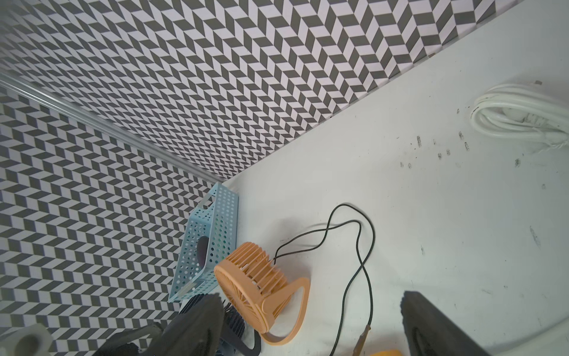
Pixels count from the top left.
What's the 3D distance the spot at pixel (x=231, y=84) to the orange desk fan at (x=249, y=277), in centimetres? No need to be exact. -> 39 cm
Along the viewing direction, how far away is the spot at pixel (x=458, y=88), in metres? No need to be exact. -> Maybe 0.29 m.
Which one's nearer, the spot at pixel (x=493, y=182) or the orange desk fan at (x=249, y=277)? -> It's the spot at pixel (x=493, y=182).
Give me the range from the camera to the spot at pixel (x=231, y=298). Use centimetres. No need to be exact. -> Approximately 33 cm.
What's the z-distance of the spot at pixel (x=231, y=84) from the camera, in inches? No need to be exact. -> I'd say 18 in.
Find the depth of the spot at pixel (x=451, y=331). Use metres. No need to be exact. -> I'd estimate 0.06 m.
